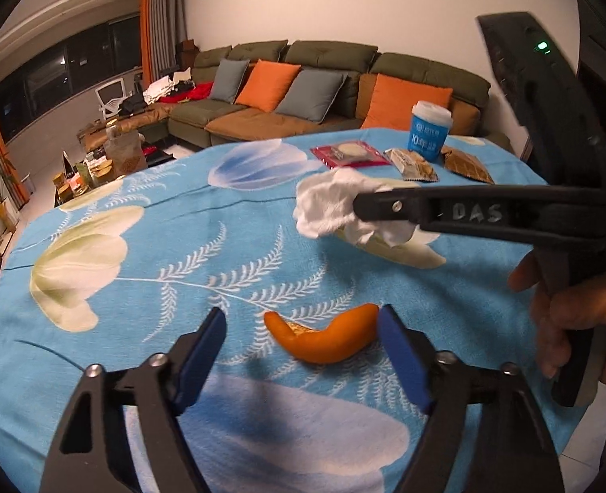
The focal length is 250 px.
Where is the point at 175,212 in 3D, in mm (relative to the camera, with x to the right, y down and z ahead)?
(-120, -32, 207)

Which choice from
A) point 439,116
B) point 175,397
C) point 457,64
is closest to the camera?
point 175,397

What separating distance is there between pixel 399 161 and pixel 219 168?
0.710ft

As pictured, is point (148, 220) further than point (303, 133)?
No

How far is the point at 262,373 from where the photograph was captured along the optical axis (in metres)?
0.119

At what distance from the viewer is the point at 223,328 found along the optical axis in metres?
0.104

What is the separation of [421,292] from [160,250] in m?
0.201

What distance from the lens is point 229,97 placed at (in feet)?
5.616

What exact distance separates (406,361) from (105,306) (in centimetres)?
19.5

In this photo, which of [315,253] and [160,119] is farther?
[160,119]

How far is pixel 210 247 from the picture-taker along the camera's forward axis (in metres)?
0.180

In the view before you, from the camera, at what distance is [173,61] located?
2.402 metres

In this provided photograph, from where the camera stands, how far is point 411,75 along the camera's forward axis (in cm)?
108.3

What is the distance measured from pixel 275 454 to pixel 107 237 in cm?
22.9

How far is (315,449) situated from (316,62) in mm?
1922

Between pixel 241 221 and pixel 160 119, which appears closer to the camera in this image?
pixel 241 221

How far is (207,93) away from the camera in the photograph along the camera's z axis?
1.908 m

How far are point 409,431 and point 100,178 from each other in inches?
41.13

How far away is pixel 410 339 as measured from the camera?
81 millimetres

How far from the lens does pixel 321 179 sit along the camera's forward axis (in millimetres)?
155

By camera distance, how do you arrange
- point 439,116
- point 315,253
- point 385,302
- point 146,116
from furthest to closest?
point 146,116, point 439,116, point 315,253, point 385,302

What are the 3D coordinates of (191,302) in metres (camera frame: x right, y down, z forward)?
(-0.073, 0.037, 0.146)

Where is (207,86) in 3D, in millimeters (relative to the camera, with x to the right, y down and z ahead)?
(-955, -1594, 1937)
